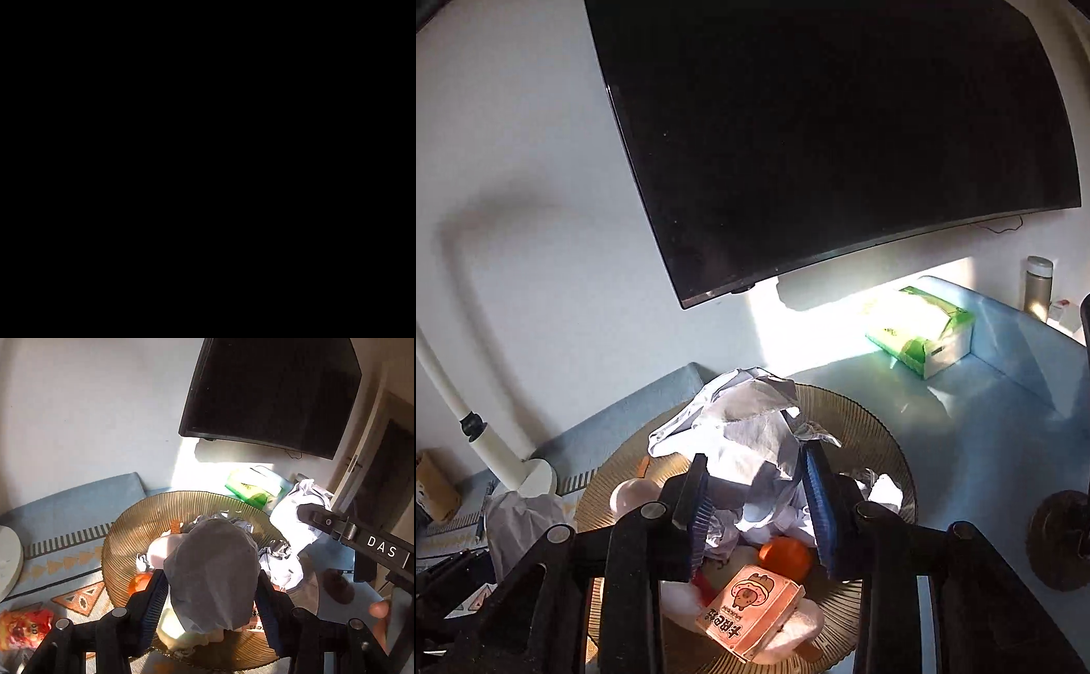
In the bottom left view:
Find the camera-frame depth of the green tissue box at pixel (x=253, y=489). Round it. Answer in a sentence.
Seen from the camera, the green tissue box at pixel (x=253, y=489) lies at a depth of 50 centimeters.

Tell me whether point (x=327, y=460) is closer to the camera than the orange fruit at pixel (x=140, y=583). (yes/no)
no

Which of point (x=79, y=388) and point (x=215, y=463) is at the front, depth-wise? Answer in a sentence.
Measured from the camera, the closer of point (x=79, y=388) and point (x=215, y=463) is point (x=79, y=388).

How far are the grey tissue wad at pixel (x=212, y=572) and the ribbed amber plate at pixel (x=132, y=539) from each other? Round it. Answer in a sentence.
A straight line from the grey tissue wad at pixel (x=212, y=572) to the ribbed amber plate at pixel (x=132, y=539) would be 19 centimeters long.

